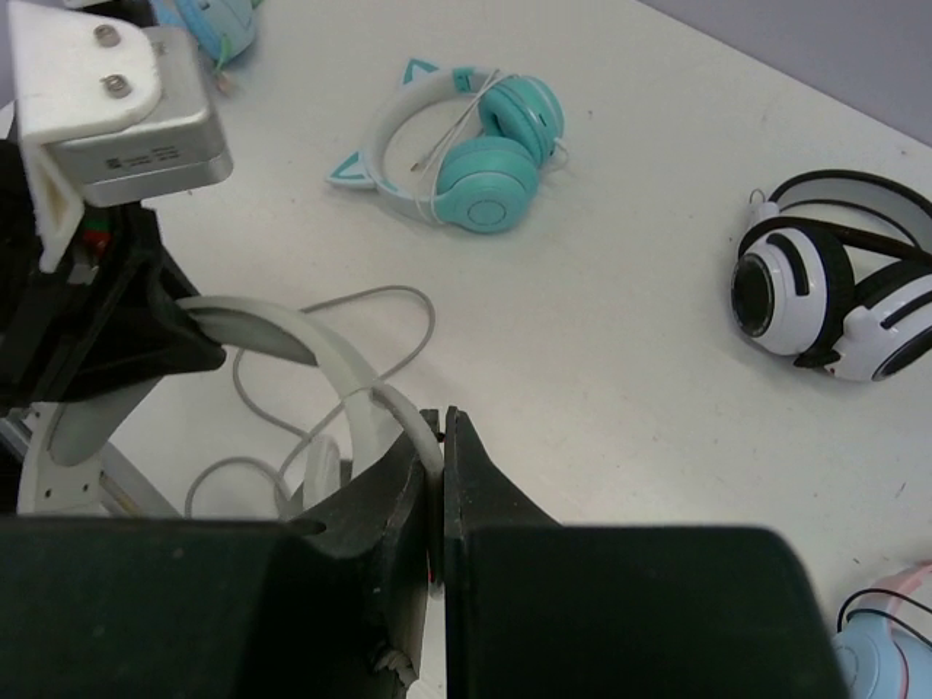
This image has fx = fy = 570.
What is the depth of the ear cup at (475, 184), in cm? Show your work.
True size ≈ 8.6 cm
Edge pixels: (437, 184), (538, 184)
Size in the image = 538 − 437 = 101 px
Distance from the camera = focal length × true size / size in the image = 570 × 8.6 / 101 = 48.5 cm
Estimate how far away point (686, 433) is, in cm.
45.8
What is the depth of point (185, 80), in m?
0.15
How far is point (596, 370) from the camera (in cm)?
48.0
